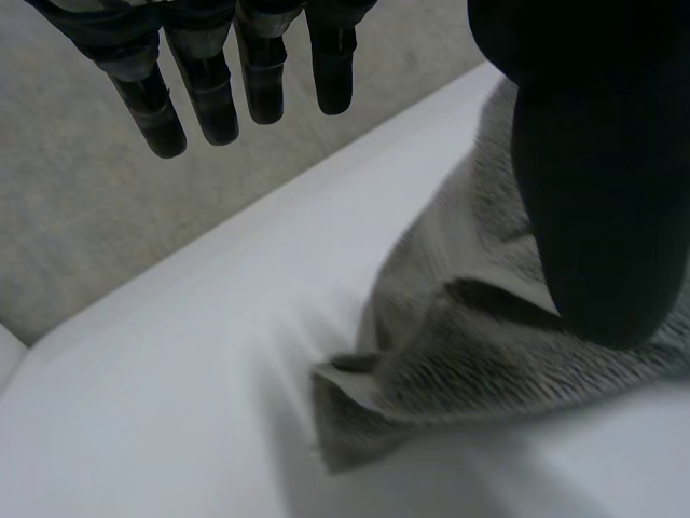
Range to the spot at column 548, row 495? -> around 0.154 m
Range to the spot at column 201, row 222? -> around 0.685 m
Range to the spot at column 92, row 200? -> around 0.618 m
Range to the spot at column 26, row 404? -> around 0.446 m
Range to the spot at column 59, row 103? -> around 0.570 m
